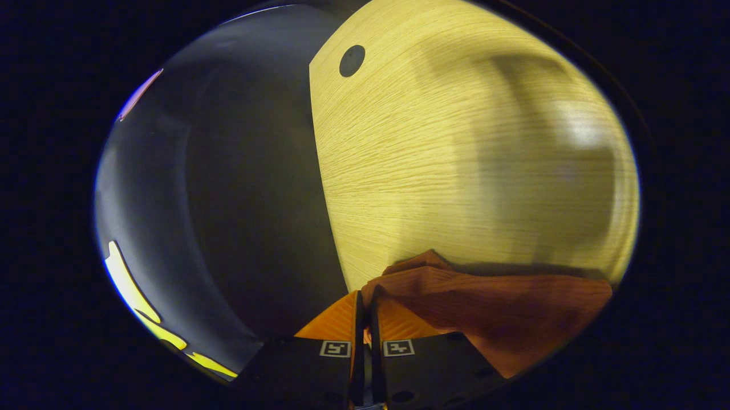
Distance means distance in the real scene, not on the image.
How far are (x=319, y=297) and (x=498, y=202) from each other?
12.16 inches

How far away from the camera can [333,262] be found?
305 millimetres

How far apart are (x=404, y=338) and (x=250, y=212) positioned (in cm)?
23.3

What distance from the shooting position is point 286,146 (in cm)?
24.4

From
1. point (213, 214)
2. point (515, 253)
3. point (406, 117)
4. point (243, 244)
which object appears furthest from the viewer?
point (243, 244)

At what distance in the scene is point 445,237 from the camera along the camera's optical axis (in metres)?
0.14

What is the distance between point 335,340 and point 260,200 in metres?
0.22

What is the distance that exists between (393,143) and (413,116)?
0.04m

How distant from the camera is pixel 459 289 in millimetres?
109

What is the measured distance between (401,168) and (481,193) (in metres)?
0.08

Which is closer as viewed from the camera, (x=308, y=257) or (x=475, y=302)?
(x=475, y=302)

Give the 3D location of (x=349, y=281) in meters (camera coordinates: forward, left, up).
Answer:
(0.310, 0.030, -0.150)

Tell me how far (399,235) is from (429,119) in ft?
0.42

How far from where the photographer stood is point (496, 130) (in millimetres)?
84

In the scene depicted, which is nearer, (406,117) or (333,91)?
(406,117)

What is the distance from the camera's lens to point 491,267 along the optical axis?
108mm

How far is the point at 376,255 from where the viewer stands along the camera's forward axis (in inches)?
8.86

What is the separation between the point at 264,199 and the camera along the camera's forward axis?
0.22m

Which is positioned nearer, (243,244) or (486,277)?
(486,277)

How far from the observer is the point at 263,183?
0.22m

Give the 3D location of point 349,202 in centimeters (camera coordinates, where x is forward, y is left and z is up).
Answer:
(24.5, 2.2, 1.1)

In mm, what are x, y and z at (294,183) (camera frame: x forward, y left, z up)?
(256, 107, 44)

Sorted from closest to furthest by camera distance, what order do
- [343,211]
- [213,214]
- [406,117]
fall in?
[406,117] → [213,214] → [343,211]
